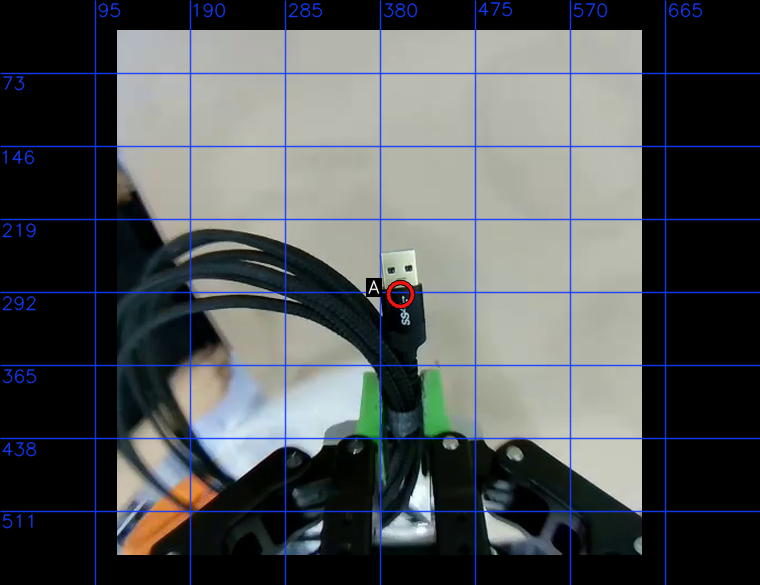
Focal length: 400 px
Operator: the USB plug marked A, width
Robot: 1.4 cm
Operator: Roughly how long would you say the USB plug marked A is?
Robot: 4.4 cm
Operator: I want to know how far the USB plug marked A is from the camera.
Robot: 13.3 cm
